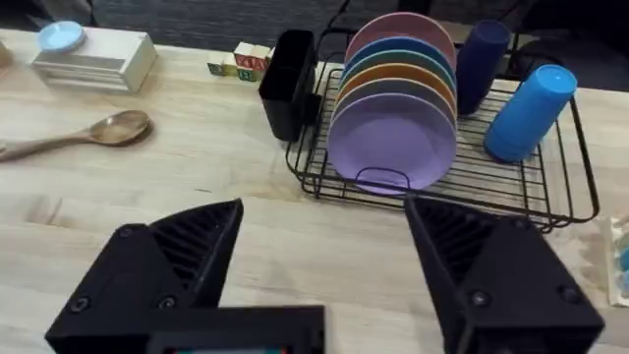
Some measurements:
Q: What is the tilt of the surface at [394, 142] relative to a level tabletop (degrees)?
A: 71°
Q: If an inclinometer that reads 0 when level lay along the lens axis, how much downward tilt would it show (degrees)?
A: 59°
